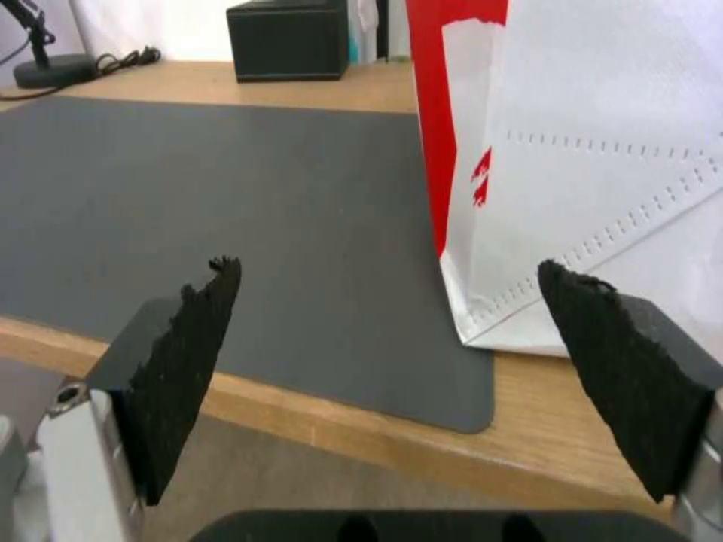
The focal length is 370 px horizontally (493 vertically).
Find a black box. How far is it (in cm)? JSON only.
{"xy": [285, 40], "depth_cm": 65.9}
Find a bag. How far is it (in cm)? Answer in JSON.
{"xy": [571, 123], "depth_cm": 16.4}
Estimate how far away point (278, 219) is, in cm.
34.6
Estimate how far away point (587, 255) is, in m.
0.184
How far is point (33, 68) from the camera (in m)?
0.766
